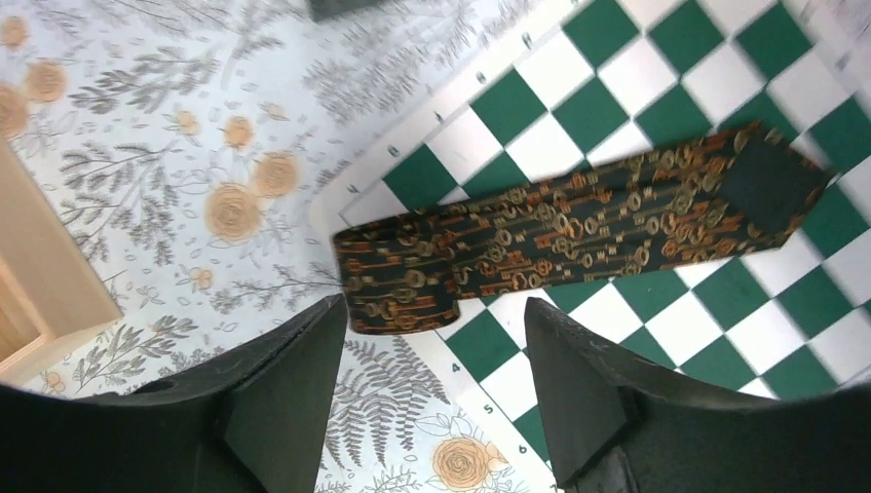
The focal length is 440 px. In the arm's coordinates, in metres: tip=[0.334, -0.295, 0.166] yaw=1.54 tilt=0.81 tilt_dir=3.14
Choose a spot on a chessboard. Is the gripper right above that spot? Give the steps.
Chessboard: pixel (615, 77)
Spot straight below the gripper: (439, 274)
Offset right in the picture ~ 0.110 m
Offset up in the picture ~ 0.121 m
Picture right, in the arm's axes = (cos(yaw), sin(yaw)) = (cos(1.54), sin(1.54)) = (0.031, 1.000)
Picture up, in the arm's axes = (-sin(yaw), cos(yaw)) = (-1.000, 0.031)
Move = offset right * picture right + offset up * picture up = 0.110 * (0.031, 1.000) + 0.121 * (-1.000, 0.031) = (-0.118, 0.114) m
Target = tip + move = (0.334, -0.295) + (-0.118, 0.114) = (0.216, -0.181) m
Distance to move = sqrt((-0.118)**2 + 0.114**2) = 0.164 m
Lined up (within 0.02 m)? 0.164 >= 0.02, so no
